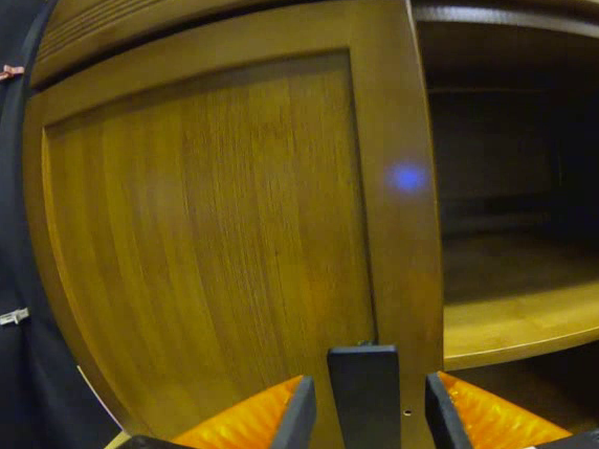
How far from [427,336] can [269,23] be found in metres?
0.206

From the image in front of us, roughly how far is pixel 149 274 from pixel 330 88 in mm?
155

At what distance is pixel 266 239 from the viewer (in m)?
0.169

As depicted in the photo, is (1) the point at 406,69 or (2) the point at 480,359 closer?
(1) the point at 406,69

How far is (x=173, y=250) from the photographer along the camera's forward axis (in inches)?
7.11

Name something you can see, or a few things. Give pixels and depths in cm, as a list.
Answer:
- wooden shelf (567, 297): 18.9 cm

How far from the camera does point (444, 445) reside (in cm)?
8.0

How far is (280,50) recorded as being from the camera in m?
0.147

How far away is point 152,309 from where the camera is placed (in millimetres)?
193

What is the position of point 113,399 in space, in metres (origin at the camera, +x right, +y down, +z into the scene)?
(-0.174, 0.170, 0.224)

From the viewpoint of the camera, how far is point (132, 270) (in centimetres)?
18.9

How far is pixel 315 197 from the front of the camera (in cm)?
16.0

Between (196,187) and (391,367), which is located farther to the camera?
(196,187)

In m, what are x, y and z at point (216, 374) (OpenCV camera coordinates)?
(-0.058, 0.109, 0.195)

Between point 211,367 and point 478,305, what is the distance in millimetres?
198

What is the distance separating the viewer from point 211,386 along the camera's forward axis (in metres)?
0.198

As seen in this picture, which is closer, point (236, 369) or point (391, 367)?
point (391, 367)
